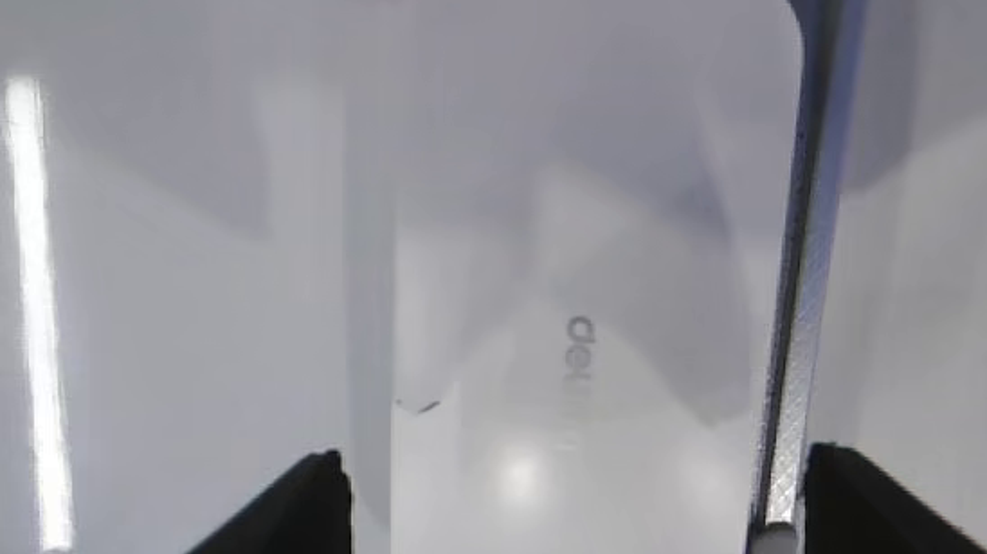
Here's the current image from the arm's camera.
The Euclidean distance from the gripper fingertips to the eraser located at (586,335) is 1.3 inches.
